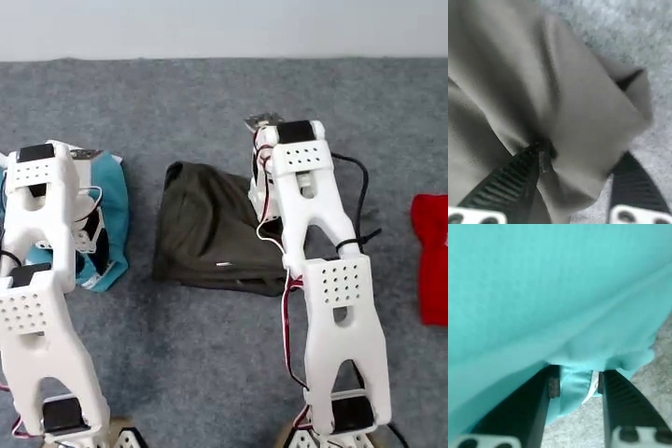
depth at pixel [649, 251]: 8 centimetres.
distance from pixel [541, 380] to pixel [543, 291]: 5 centimetres.
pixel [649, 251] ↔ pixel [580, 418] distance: 13 centimetres.
